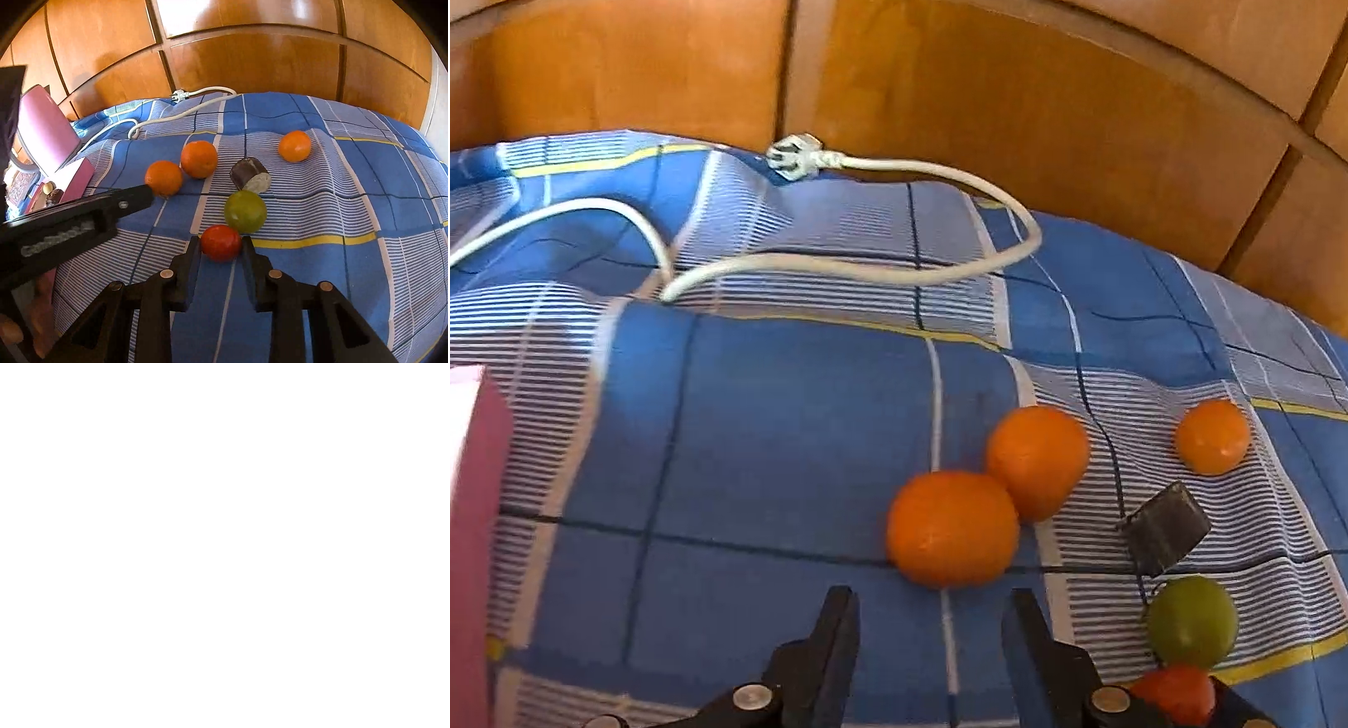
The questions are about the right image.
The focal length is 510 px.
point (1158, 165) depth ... 34 cm
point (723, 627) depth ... 12 cm
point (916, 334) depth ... 22 cm
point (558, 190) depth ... 28 cm
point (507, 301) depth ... 18 cm
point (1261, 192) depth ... 34 cm
